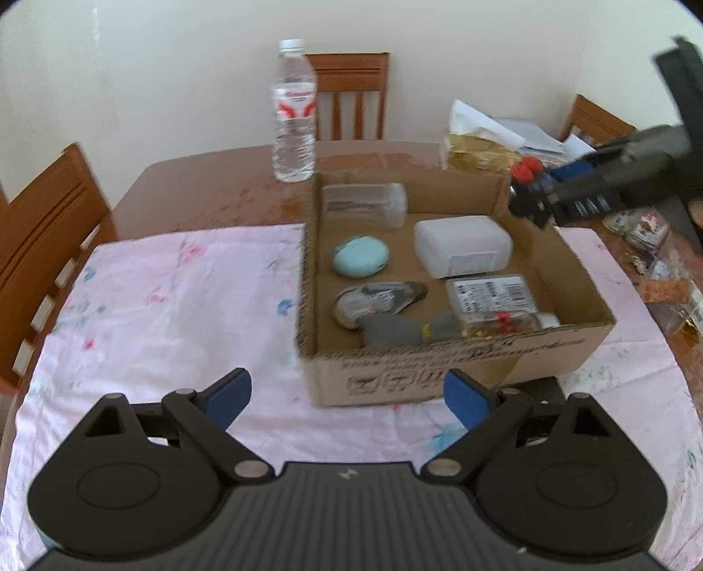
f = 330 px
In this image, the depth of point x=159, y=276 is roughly 0.331 m.
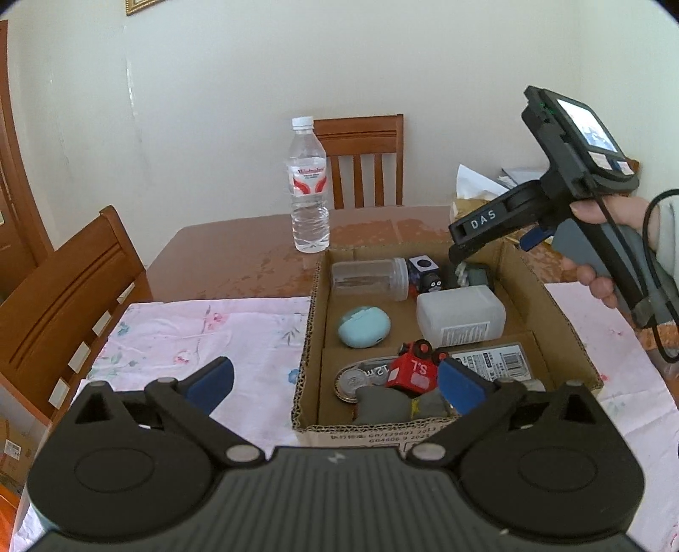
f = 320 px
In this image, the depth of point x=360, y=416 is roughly 0.227 m.
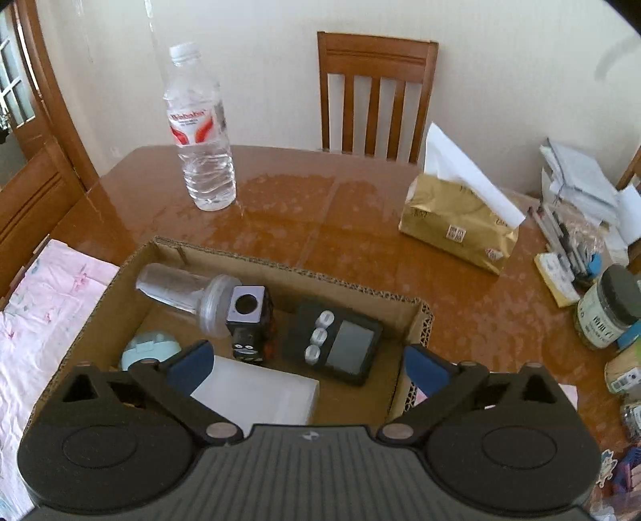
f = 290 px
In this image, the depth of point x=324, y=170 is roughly 0.422 m.
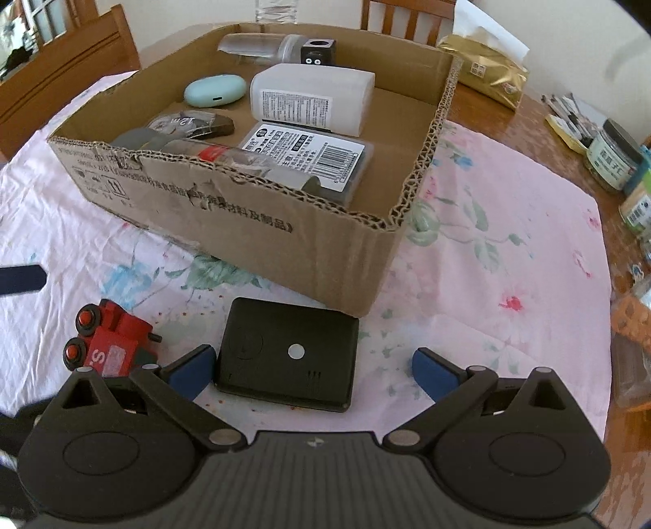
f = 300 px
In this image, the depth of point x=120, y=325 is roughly 0.131 m.
